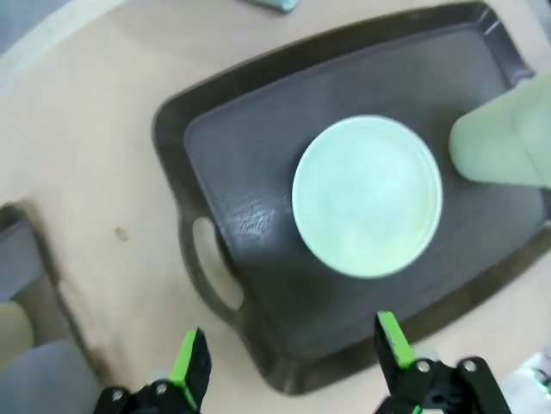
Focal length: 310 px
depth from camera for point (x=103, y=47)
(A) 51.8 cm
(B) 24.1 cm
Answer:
B
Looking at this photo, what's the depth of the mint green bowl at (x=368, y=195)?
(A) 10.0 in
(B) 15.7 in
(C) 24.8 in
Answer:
A
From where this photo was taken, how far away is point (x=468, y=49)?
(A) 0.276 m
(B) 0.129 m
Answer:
A
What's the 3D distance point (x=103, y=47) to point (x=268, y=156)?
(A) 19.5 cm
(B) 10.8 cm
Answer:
A
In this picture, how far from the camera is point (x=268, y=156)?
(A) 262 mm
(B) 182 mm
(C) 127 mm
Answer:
A
